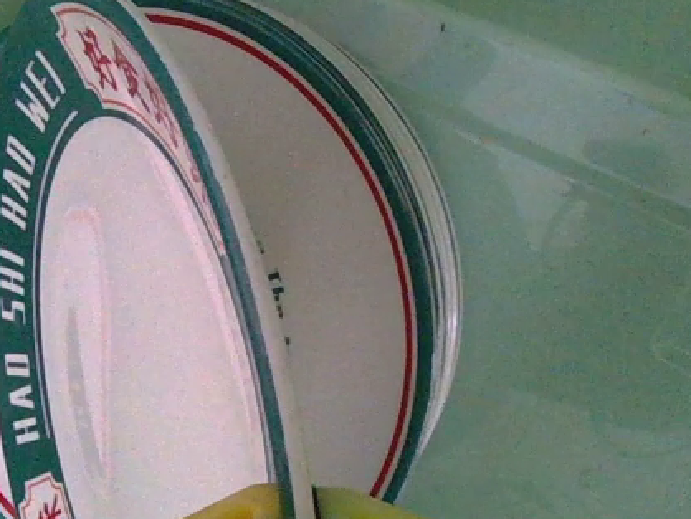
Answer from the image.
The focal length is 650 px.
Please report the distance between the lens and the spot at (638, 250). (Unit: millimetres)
approximately 178 mm
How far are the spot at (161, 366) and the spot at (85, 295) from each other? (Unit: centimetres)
approximately 3.2 cm
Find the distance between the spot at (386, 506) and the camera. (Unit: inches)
approximately 3.2 in
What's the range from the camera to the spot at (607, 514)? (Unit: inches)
approximately 7.4 in
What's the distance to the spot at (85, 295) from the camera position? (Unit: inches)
approximately 6.8 in
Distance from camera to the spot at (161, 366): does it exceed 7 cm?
yes
